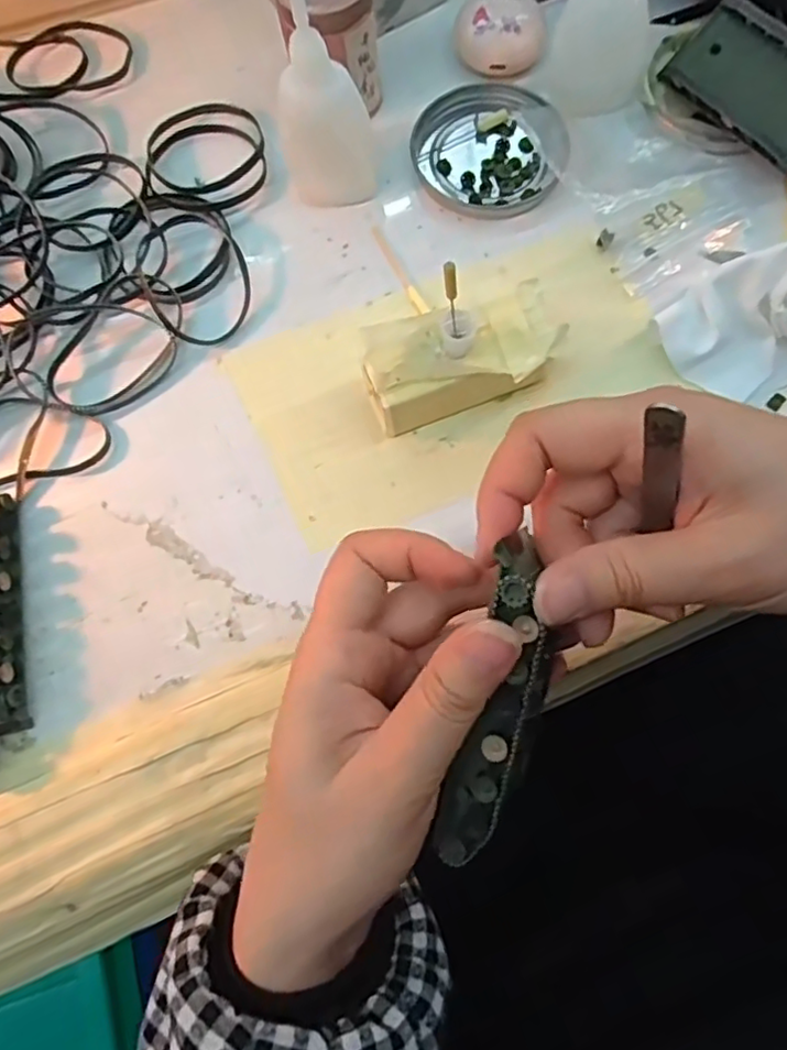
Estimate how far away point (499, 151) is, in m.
0.343
